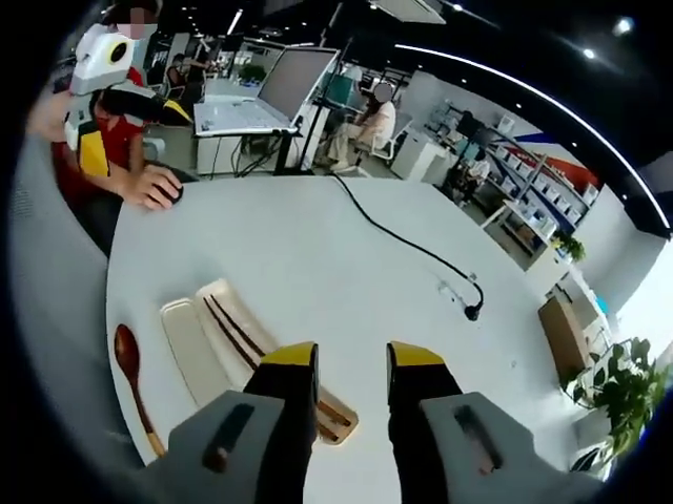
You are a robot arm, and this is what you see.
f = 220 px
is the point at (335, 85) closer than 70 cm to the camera No
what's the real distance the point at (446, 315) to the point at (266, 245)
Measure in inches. 14.0 in
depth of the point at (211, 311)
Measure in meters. 0.236 m
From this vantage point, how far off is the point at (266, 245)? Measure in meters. 0.361 m
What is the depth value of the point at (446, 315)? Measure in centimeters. 38.6 cm
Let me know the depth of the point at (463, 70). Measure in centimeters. 400.2 cm
